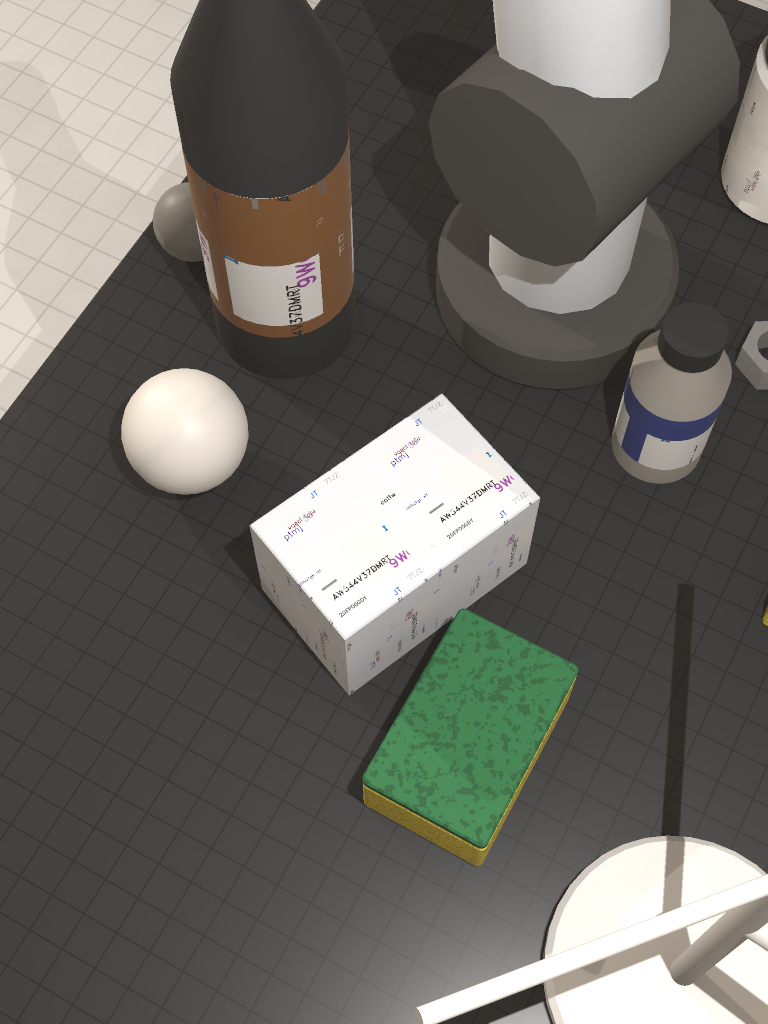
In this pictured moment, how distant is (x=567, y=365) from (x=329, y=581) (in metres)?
0.191

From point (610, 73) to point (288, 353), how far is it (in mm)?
228

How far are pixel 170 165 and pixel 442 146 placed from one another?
1.154 m

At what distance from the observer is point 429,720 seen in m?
0.639

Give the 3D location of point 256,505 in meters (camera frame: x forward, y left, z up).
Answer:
(0.733, 0.065, 0.003)

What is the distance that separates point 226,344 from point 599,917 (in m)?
0.349

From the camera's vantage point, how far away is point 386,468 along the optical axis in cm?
65.8

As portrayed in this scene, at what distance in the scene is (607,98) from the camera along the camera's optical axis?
24.01 inches

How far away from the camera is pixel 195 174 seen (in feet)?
2.101

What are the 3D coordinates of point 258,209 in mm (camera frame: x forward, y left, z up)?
(639, 56, 135)

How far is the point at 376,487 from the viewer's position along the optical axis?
654mm

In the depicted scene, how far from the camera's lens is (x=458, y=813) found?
621 millimetres

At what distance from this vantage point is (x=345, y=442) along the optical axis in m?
0.749

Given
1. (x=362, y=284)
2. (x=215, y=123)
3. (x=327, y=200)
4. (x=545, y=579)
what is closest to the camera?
(x=215, y=123)

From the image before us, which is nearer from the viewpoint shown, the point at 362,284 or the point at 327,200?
the point at 327,200

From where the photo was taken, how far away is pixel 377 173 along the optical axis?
828 millimetres

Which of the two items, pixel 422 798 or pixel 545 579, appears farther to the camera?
pixel 545 579
